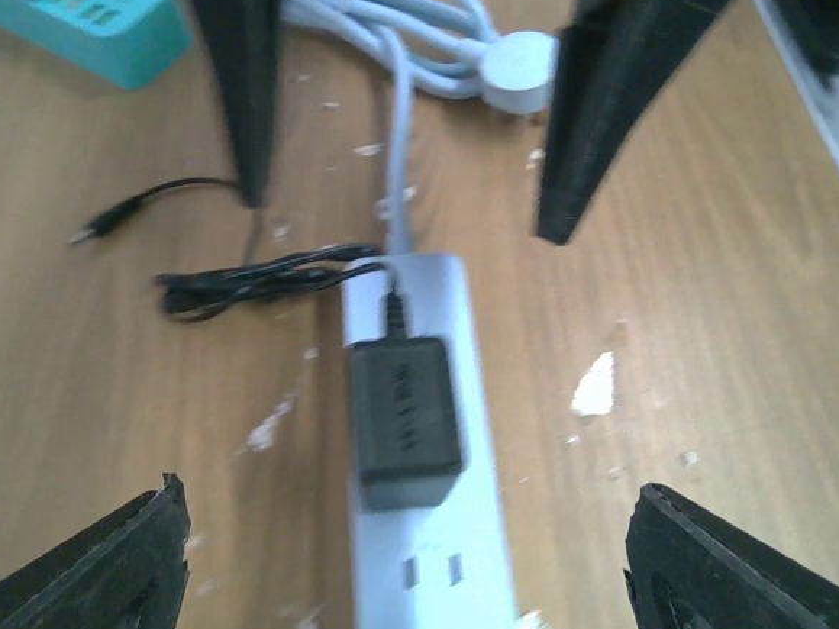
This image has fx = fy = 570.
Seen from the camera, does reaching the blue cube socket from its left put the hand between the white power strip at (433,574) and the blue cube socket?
no
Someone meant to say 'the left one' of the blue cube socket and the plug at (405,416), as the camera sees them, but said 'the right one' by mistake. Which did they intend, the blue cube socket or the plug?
the blue cube socket
